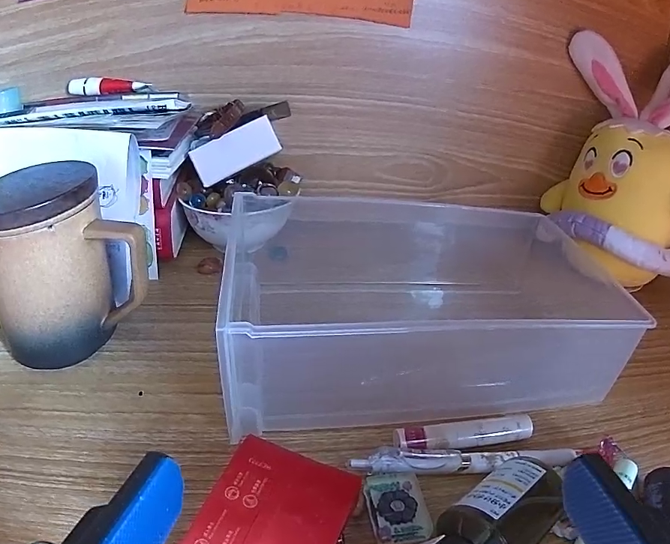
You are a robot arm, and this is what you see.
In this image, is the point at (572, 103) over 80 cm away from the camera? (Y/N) N
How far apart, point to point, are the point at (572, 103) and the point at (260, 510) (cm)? approximately 50.1 cm
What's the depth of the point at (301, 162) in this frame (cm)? approximately 45.5 cm
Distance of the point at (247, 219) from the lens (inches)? approximately 13.3 in
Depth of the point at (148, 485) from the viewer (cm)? approximately 8.9 cm
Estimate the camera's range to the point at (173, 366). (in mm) approximately 280 mm
